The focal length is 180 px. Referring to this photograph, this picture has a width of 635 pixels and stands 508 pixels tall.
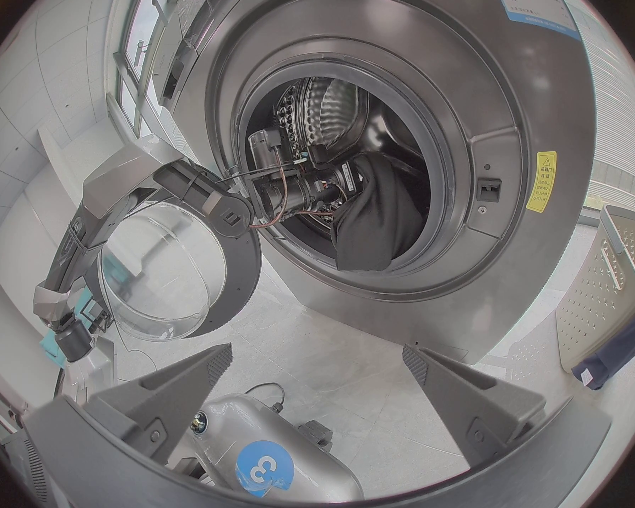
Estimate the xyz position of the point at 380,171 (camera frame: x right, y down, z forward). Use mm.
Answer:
(91, -119, 244)

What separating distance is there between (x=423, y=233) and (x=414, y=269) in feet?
0.22

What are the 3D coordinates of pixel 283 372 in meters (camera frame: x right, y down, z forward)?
(-0.109, 0.388, 0.535)

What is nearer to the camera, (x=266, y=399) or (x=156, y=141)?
(x=156, y=141)

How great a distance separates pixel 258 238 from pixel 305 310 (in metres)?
0.40

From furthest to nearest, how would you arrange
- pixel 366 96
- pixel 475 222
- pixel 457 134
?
pixel 366 96 → pixel 475 222 → pixel 457 134

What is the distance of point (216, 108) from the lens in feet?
0.71

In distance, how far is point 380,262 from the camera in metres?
0.27

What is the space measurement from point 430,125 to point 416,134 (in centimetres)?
1.5

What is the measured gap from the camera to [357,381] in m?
0.45

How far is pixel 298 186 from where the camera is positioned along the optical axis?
0.793ft

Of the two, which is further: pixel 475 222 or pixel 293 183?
pixel 293 183

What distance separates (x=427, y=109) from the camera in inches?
4.35

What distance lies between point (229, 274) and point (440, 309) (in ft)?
1.40

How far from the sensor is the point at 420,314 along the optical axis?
310 millimetres

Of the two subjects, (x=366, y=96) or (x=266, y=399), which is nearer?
(x=366, y=96)

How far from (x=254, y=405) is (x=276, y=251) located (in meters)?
0.35

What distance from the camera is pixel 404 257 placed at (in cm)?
24.5

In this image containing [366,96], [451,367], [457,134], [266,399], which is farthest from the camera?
[266,399]

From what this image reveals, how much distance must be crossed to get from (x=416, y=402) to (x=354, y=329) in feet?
0.92

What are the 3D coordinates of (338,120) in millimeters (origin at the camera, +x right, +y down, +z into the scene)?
(55, -339, 404)

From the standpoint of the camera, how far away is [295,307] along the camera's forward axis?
723 millimetres

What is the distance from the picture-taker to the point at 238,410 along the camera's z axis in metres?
0.28
